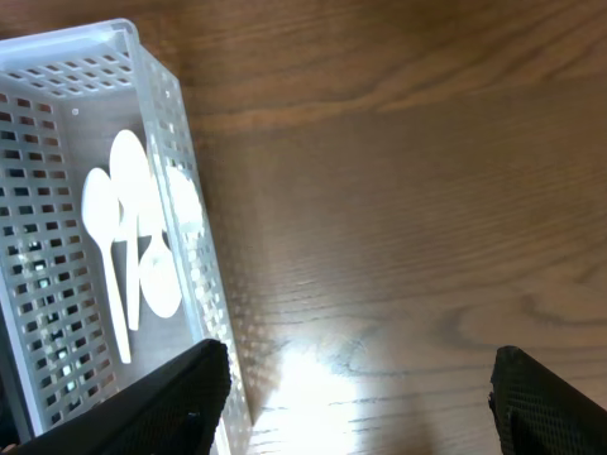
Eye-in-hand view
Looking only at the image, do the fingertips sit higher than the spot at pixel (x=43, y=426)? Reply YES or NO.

YES.

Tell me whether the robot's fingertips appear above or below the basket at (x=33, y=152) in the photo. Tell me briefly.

The robot's fingertips appear below the basket at (x=33, y=152) in the photo.

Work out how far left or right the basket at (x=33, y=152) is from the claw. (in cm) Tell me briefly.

I'd say 24.7 cm to the left.

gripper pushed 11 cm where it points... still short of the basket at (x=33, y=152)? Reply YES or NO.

YES.

